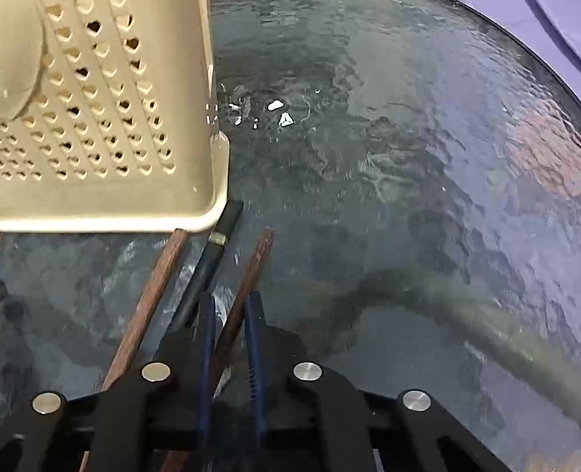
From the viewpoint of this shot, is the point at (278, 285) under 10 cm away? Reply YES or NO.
NO
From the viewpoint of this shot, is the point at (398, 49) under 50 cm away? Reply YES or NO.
YES
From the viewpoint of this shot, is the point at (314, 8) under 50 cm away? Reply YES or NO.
YES
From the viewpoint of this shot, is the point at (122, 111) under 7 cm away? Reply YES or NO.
NO
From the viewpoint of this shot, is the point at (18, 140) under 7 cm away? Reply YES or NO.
NO
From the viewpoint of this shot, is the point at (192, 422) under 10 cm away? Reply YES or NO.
YES
